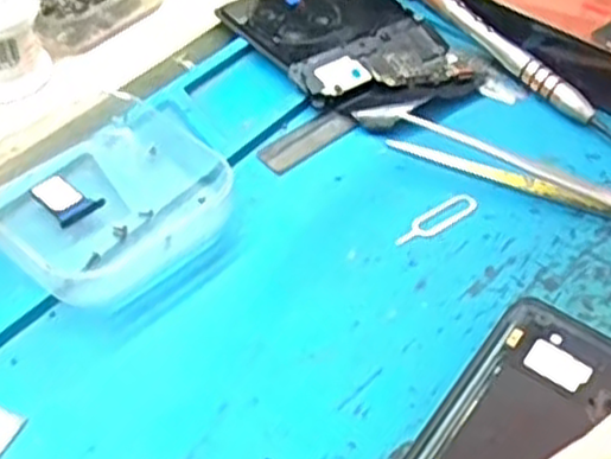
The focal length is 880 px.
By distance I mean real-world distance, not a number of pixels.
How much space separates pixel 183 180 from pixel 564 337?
123 mm

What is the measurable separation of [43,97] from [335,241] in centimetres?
12.0

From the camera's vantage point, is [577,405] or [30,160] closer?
[577,405]

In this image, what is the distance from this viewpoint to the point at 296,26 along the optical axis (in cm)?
33.0

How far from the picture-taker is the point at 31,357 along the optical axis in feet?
0.762

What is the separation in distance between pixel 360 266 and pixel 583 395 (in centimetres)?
7.5

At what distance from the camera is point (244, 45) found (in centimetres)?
32.5

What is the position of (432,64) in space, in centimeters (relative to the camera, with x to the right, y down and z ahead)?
(4.7, -6.1, 32.3)

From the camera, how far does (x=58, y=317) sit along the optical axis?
0.795ft

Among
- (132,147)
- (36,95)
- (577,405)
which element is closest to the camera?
(577,405)

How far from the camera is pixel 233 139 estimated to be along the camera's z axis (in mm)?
292

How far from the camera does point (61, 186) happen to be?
0.877ft

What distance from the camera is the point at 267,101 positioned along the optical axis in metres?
0.306

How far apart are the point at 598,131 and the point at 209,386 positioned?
0.165 m

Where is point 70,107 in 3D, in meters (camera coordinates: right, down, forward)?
(-0.080, -0.042, 0.308)

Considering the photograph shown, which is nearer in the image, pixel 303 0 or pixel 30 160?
pixel 30 160

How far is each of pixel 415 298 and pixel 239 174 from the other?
2.87 inches

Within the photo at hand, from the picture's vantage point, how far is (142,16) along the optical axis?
35.1 centimetres

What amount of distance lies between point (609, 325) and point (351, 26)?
0.150 m

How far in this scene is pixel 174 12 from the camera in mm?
352

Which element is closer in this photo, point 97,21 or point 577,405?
point 577,405

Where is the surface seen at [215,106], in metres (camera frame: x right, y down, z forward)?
(-0.031, -0.042, 0.303)

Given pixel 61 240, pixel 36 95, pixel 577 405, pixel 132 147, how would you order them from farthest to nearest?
pixel 36 95 → pixel 132 147 → pixel 61 240 → pixel 577 405
